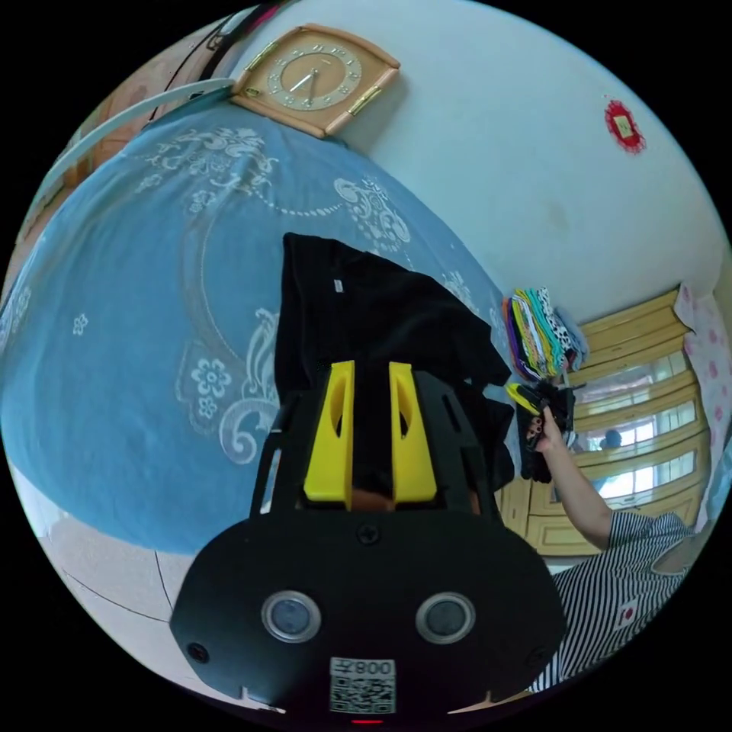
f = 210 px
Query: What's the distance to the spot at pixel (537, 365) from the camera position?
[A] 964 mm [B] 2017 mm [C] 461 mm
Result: A
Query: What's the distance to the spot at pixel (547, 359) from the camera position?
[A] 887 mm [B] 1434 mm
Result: A
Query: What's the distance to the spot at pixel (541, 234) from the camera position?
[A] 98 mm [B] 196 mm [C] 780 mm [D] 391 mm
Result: C
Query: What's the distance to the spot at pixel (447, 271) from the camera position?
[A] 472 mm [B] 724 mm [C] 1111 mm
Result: B
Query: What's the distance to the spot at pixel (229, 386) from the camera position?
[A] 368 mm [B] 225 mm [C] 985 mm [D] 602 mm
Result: B
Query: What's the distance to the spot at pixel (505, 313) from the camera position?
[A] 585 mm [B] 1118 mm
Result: B
